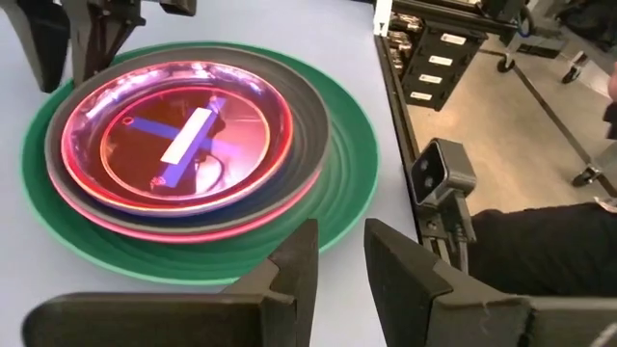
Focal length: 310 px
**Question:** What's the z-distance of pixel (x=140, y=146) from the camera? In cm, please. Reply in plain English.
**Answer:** 21.8 cm, roughly.

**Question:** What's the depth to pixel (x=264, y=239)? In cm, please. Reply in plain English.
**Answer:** The depth is 22.0 cm.

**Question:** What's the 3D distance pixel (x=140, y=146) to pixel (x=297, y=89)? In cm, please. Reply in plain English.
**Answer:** I'd say 13.2 cm.

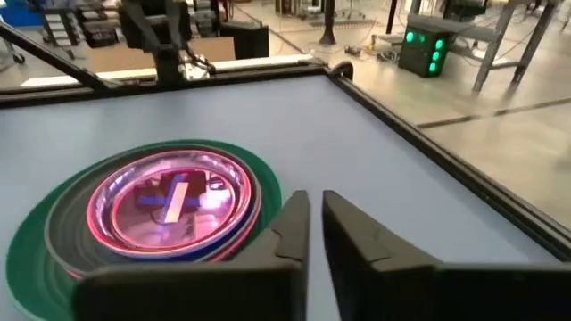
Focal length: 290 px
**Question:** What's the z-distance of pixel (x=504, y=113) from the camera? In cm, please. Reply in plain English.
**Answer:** 277.3 cm, roughly.

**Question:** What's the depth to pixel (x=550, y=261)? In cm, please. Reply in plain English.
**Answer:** The depth is 28.0 cm.

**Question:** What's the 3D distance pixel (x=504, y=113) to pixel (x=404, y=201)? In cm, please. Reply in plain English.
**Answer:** I'd say 317.2 cm.

